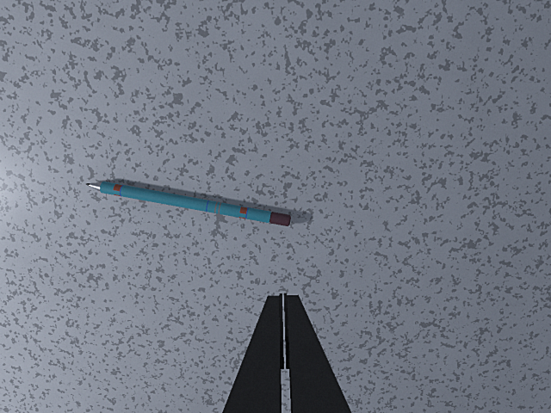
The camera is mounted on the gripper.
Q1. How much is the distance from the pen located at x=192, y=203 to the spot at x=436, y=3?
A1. about 0.204 m

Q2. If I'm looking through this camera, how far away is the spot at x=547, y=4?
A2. about 0.200 m

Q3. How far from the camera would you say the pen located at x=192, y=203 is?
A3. about 0.232 m

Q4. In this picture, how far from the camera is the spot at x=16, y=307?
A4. about 0.269 m

